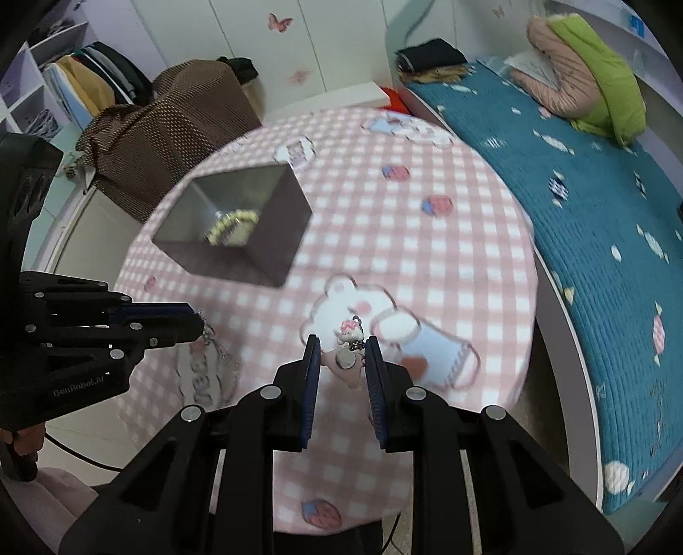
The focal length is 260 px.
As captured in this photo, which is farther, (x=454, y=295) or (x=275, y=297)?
(x=275, y=297)

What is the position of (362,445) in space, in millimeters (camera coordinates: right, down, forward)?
(15, 114, 153)

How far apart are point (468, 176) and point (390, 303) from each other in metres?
0.17

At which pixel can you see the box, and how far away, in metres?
[273, 239], 0.206 metres

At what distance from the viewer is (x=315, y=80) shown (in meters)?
1.12

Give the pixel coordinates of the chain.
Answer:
(220, 350)

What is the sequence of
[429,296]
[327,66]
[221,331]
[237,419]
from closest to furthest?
1. [237,419]
2. [429,296]
3. [221,331]
4. [327,66]

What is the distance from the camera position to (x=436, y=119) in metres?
0.84

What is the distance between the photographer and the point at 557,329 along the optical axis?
438 mm

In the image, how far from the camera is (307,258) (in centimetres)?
24.0

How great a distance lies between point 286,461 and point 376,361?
12.9 centimetres

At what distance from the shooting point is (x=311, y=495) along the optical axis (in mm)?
139

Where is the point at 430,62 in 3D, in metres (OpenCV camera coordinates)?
(0.406, -0.980, 0.845)

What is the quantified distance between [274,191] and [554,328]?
62.8cm

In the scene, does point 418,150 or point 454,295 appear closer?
point 454,295

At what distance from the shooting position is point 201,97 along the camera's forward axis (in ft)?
2.00

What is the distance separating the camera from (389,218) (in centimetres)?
24.0

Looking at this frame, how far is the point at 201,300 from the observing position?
0.25 meters

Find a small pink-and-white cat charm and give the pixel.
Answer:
(349, 333)

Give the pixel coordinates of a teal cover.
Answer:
(598, 214)

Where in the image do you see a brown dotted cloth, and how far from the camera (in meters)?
(171,120), 0.529 meters

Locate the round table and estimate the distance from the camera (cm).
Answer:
[427,256], 21.1 cm

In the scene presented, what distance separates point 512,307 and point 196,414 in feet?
0.68
